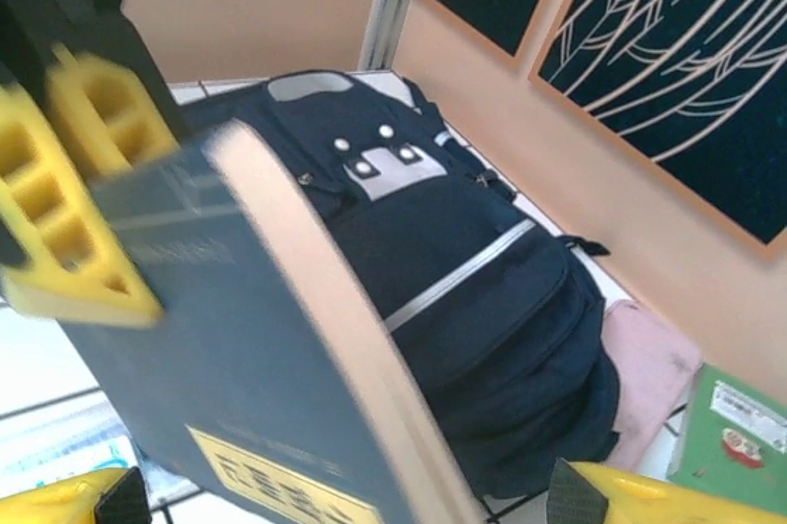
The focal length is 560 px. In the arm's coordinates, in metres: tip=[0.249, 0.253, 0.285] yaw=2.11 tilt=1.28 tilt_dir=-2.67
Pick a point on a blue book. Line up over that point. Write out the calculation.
Blue book: pixel (269, 390)
Going straight down, the gripper lands: below the image
Offset right in the image ≈ -0.014 m
Offset up in the image ≈ 0.035 m
Image right, in the arm's axes = (cos(yaw), sin(yaw)) = (cos(2.11), sin(2.11)) = (-0.513, 0.858)
Image up, in the arm's axes = (-sin(yaw), cos(yaw)) = (-0.858, -0.513)
Move = offset right × image right + offset up × image up = -0.014 × (-0.513, 0.858) + 0.035 × (-0.858, -0.513) = (-0.023, -0.030) m
New position = tip + move = (0.249, 0.253) + (-0.023, -0.030) = (0.226, 0.223) m
Distance to move = √((-0.023)² + (-0.030)²) = 0.038 m
Already lined up (within 0.02 m)? 0.038 ≥ 0.02, so no
